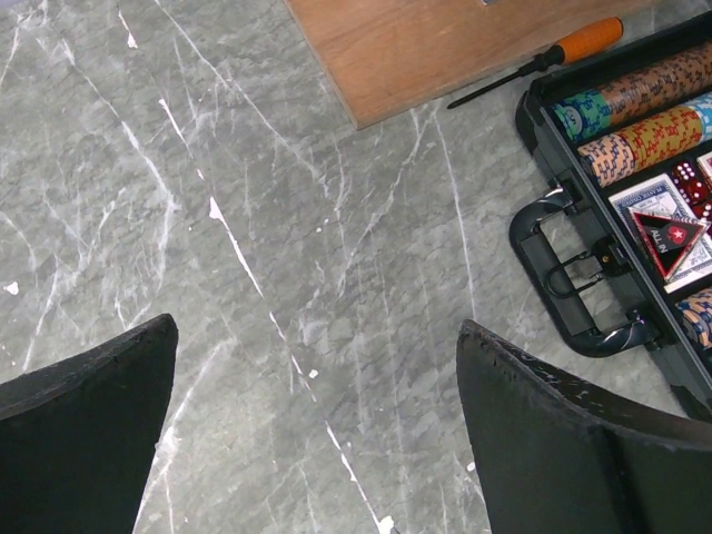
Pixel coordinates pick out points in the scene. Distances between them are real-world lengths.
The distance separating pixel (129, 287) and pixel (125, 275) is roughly 1 cm.
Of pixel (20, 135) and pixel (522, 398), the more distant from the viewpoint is pixel (20, 135).
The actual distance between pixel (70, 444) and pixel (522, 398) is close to 9 cm.
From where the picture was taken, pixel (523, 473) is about 10 cm away.
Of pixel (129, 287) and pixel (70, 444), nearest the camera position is pixel (70, 444).
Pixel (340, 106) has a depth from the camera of 45 cm.
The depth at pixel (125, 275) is 39 cm.
